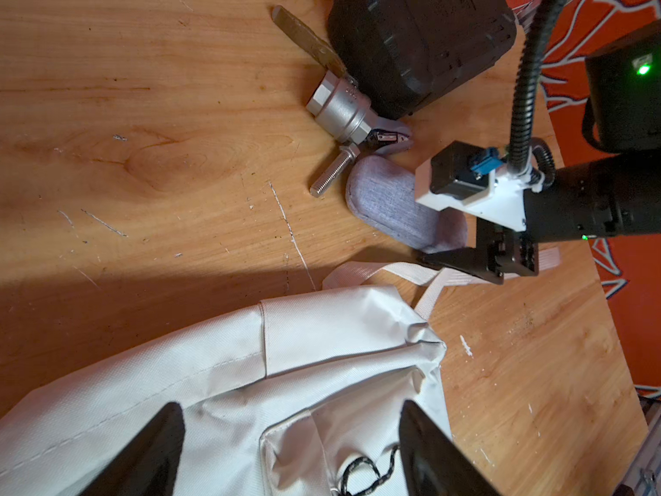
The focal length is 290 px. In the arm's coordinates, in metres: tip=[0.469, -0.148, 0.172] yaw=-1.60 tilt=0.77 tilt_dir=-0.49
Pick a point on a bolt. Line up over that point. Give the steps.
Bolt: pixel (330, 173)
Spot straight below the gripper: (220, 367)
Error right in the picture ≈ 0.105 m
Error up in the picture ≈ 0.159 m
Picture right, in the arm's axes = (cos(yaw), sin(yaw)) = (cos(-1.60), sin(-1.60)) = (-0.029, -1.000)
Picture up, in the arm's axes = (-sin(yaw), cos(yaw)) = (1.000, -0.029)
Move = error right × picture right + error up × picture up = 0.105 × (-0.029, -1.000) + 0.159 × (1.000, -0.029) = (0.156, -0.110) m
Goal = tip + move = (0.469, -0.148) + (0.156, -0.110) = (0.625, -0.258) m
Length of the move = √(0.156² + (-0.110)²) = 0.191 m
Lined up before the move (within 0.02 m)? 0.191 ≥ 0.02, so no
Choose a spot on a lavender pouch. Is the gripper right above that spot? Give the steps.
Lavender pouch: pixel (385, 202)
Spot straight below the gripper: (220, 367)
Error right in the picture ≈ 0.156 m
Error up in the picture ≈ 0.133 m
Picture right, in the arm's axes = (cos(yaw), sin(yaw)) = (cos(-1.60), sin(-1.60)) = (-0.029, -1.000)
Picture up, in the arm's axes = (-sin(yaw), cos(yaw)) = (1.000, -0.029)
Move = error right × picture right + error up × picture up = 0.156 × (-0.029, -1.000) + 0.133 × (1.000, -0.029) = (0.128, -0.160) m
Goal = tip + move = (0.469, -0.148) + (0.128, -0.160) = (0.597, -0.308) m
Length of the move = √(0.128² + (-0.160)²) = 0.205 m
Lined up (within 0.02 m)? 0.205 ≥ 0.02, so no
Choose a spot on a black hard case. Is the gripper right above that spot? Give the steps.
Black hard case: pixel (420, 49)
Spot straight below the gripper: (220, 367)
Error right in the picture ≈ 0.176 m
Error up in the picture ≈ 0.270 m
Picture right, in the arm's axes = (cos(yaw), sin(yaw)) = (cos(-1.60), sin(-1.60)) = (-0.029, -1.000)
Picture up, in the arm's axes = (-sin(yaw), cos(yaw)) = (1.000, -0.029)
Move = error right × picture right + error up × picture up = 0.176 × (-0.029, -1.000) + 0.270 × (1.000, -0.029) = (0.265, -0.184) m
Goal = tip + move = (0.469, -0.148) + (0.265, -0.184) = (0.734, -0.332) m
Length of the move = √(0.265² + (-0.184)²) = 0.323 m
Lined up (within 0.02 m)? 0.323 ≥ 0.02, so no
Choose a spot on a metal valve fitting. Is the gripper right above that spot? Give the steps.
Metal valve fitting: pixel (339, 113)
Spot straight below the gripper: (220, 367)
Error right in the picture ≈ 0.102 m
Error up in the picture ≈ 0.205 m
Picture right, in the arm's axes = (cos(yaw), sin(yaw)) = (cos(-1.60), sin(-1.60)) = (-0.029, -1.000)
Picture up, in the arm's axes = (-sin(yaw), cos(yaw)) = (1.000, -0.029)
Move = error right × picture right + error up × picture up = 0.102 × (-0.029, -1.000) + 0.205 × (1.000, -0.029) = (0.202, -0.108) m
Goal = tip + move = (0.469, -0.148) + (0.202, -0.108) = (0.671, -0.256) m
Length of the move = √(0.202² + (-0.108)²) = 0.229 m
Lined up (within 0.02 m)? 0.229 ≥ 0.02, so no
